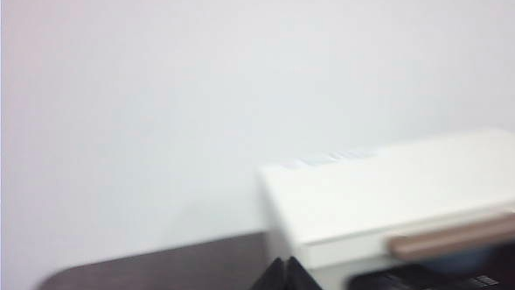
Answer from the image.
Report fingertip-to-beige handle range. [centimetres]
29.0 cm.
